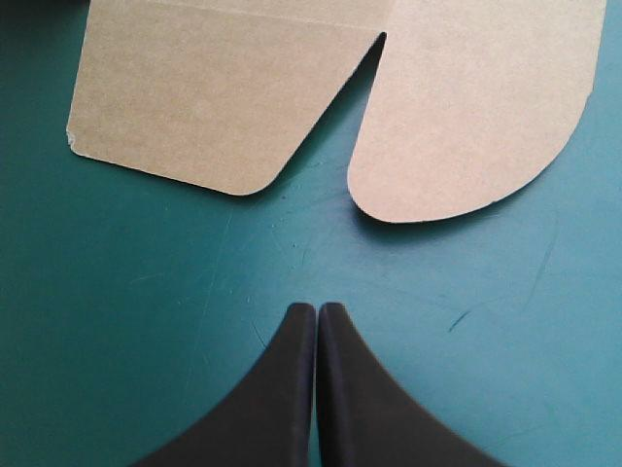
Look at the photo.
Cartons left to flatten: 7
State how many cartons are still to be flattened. 7 cartons
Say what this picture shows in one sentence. Two flaps of brown cardboard lie over a scuffed teal surface, with dark gripper jaws reaching in from the bottom edge.
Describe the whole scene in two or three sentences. A smooth blue-green surface with a few scratches and dark marks fills most of the view. Brown cardboard flaps with rounded corners come in from the top, separated by a wedge-shaped gap. At the bottom, two dark, pointed gripper jaws meet close together near the middle.
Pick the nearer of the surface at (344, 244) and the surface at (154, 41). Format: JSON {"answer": "surface at (344, 244)"}
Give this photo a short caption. Cardboard flaps on a teal surface
